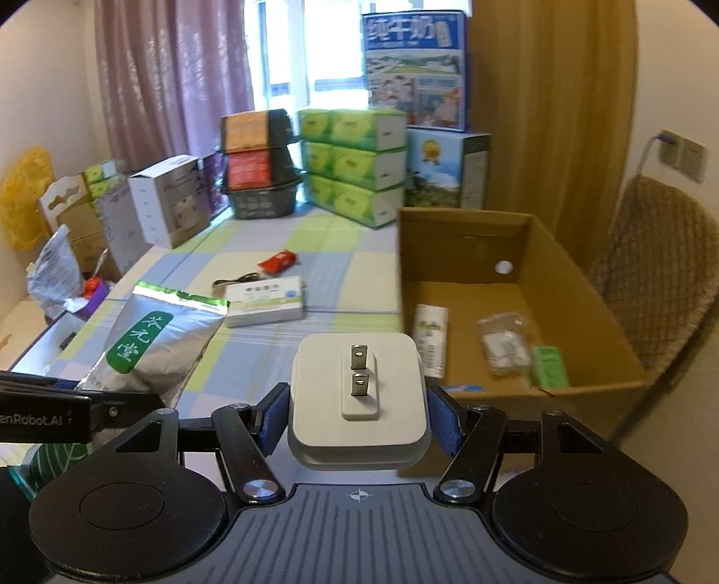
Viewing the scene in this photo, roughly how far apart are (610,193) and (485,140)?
0.48 meters

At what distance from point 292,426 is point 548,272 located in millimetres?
411

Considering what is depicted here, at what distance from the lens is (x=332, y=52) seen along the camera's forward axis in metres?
1.37

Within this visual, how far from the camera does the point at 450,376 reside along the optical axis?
1.273 feet

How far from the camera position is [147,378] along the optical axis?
160mm

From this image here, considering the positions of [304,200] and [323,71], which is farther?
[323,71]

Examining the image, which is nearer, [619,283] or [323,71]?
[619,283]

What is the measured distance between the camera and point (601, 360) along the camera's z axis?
27.0 centimetres

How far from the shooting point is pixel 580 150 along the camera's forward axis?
2.233 feet

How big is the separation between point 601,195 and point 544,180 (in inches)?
8.26

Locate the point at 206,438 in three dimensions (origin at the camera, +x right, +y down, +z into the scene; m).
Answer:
(-0.042, 0.035, 0.081)

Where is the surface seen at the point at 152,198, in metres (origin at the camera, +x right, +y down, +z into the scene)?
(-0.452, -0.246, 0.603)

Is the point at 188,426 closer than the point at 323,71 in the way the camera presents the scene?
Yes

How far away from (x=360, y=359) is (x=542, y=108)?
33.56 inches

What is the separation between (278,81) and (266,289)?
1.56 m

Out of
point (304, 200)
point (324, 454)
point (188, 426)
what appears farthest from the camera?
point (304, 200)

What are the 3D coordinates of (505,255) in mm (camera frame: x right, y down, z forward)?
(230, -88, 491)

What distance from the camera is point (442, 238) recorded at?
0.48m

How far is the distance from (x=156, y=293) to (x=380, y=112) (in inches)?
20.59

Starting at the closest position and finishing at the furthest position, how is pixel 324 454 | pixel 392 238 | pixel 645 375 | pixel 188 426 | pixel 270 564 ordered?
pixel 270 564
pixel 188 426
pixel 324 454
pixel 645 375
pixel 392 238

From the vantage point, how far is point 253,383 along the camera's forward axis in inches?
15.29

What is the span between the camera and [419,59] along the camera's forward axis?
1.756 feet

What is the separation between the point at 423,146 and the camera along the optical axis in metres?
0.63
